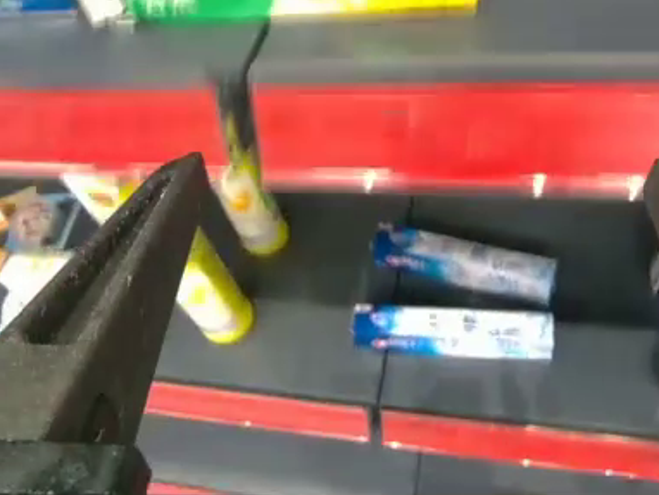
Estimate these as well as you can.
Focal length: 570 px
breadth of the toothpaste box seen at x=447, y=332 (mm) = 52
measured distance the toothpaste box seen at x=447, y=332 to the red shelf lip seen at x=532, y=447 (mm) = 141
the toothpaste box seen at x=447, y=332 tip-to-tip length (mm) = 210
